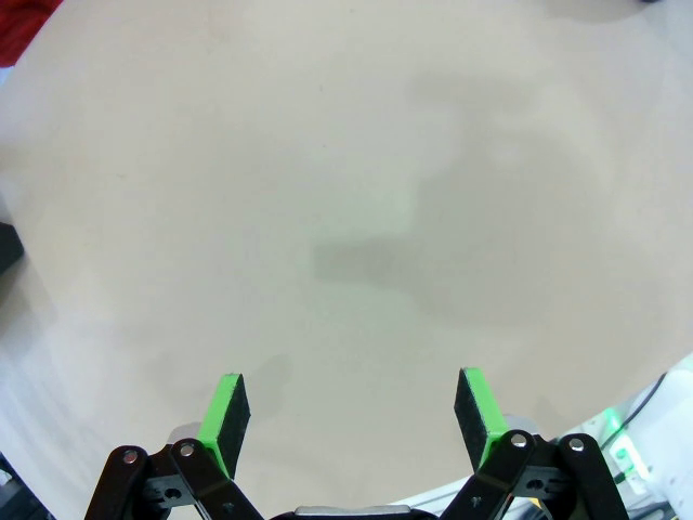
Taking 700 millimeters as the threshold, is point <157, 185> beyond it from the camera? No
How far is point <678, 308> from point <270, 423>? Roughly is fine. 369 millimeters
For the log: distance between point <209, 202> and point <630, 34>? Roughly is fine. 345 millimeters
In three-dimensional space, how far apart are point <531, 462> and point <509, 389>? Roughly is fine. 220 millimeters
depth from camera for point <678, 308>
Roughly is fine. 242 millimeters
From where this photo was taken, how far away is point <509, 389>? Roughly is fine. 283 millimeters
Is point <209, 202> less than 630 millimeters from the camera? Yes
